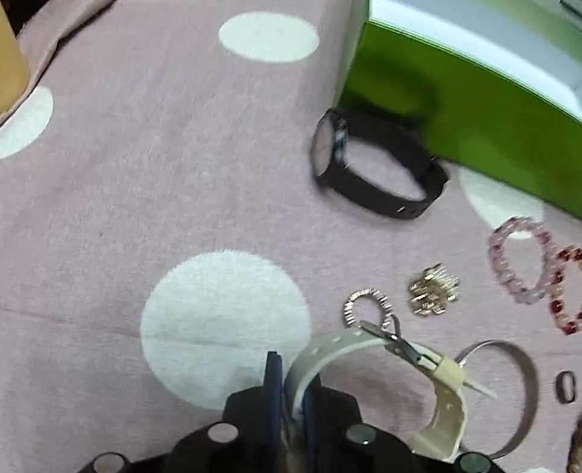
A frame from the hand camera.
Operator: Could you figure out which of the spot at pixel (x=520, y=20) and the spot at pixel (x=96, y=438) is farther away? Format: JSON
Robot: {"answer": "spot at pixel (x=520, y=20)"}
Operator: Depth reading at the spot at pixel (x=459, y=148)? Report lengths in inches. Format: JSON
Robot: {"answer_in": 7.8}
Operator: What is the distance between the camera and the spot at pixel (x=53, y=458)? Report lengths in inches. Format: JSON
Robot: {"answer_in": 4.3}
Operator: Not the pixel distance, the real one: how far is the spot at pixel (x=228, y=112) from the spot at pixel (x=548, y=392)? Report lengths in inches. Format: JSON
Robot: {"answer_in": 9.6}
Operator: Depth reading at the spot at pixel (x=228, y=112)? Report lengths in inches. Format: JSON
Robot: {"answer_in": 7.9}
